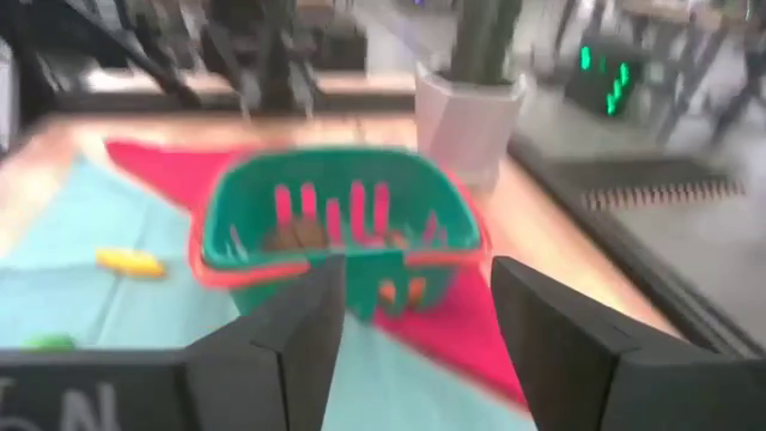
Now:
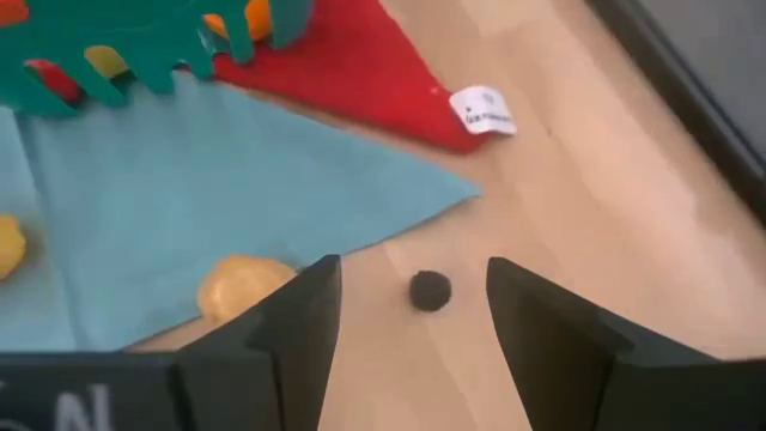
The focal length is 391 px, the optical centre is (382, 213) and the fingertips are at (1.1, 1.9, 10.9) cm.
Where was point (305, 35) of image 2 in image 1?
[439, 305]
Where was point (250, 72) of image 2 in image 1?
[400, 325]
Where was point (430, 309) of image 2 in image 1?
out of view
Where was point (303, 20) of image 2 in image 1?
[440, 294]
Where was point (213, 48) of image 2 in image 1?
[378, 304]
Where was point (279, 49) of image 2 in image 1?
[420, 312]
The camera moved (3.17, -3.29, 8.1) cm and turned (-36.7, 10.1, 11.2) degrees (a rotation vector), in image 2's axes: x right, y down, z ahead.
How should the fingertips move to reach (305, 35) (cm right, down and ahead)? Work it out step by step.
Match in image 1: (439, 305)
Lens distortion: small
With the camera's turn undone = (439, 305) rotated by (36.7, -10.1, -11.2) degrees = (360, 38)
Disparity in x = 360 - 305 = 55 px
Pixels from centre = 360 - 382 = -22 px
Depth = (focal length * move right - pixels from centre * move ahead) / disparity = (391 * 3.17 - (-22) * 8.1) / 55 = (1239.47 - (-178.2)) / 55 = 1417.67 / 55 = 25.8 cm
Right of the camera: about -5.1 cm
Down from the camera: about -11.9 cm
From the fingertips = (right, down, depth) - fingertips = (-5.1, -11.9, 25.8) - (1.1, 1.9, 10.9) = (-6.2, -13.8, 14.9) cm
Between the fingers? no
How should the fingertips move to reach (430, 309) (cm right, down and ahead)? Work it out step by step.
Match in image 1: out of view, so can't triangulate
Depth: about 21.4 cm
Right of the camera = (x - centre x) * depth / focal length = (430 - 382) * 21.4 / 391 = 2.6 cm
Down from the camera = (y - centre y) * depth / focal length = (309 - 213) * 21.4 / 391 = 5.3 cm
From the fingertips = (right, down, depth) - fingertips = (2.6, 5.3, 21.4) - (1.1, 1.9, 10.9) = (1.5, 3.4, 10.5) cm
Between the fingers? no
